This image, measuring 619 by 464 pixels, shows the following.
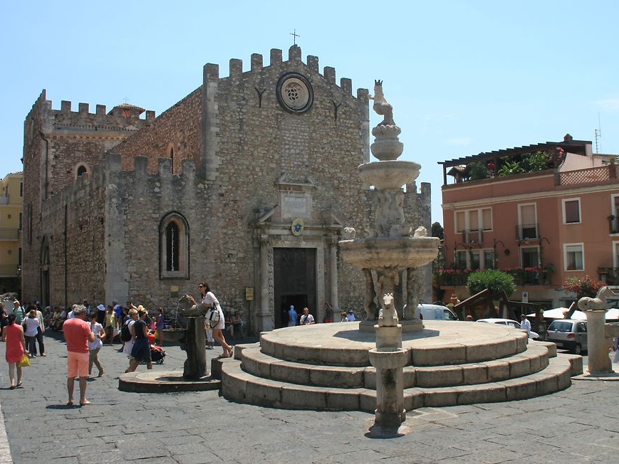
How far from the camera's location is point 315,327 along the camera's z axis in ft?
43.4

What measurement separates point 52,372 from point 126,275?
7.51m

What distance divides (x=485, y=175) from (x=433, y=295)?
27.0 ft

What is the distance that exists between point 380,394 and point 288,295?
17.0 m

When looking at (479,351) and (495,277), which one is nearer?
(479,351)

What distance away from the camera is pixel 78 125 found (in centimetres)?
3401

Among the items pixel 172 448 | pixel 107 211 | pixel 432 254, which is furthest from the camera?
pixel 107 211

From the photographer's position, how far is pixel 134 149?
3017 cm

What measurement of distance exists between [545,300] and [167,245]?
21.5 metres

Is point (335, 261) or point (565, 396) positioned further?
point (335, 261)

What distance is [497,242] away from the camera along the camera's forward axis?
120 ft

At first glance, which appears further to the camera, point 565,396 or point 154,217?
point 154,217

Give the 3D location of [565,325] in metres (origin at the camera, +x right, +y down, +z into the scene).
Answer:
(8.25, 3.01, 20.20)

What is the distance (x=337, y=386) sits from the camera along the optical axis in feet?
28.4

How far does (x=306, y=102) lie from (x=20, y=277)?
30989 mm

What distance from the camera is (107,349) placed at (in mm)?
19034

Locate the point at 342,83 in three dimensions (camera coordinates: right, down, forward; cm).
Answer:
(139, -613, 2616)

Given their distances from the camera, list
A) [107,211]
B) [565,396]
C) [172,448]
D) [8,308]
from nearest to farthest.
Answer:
[172,448] < [565,396] < [107,211] < [8,308]

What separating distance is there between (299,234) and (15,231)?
32114 millimetres

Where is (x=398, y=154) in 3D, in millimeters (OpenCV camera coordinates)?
(1696, -1471, 12031)

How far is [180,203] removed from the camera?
2234cm

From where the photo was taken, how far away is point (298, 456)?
248 inches

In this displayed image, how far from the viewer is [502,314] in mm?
24877
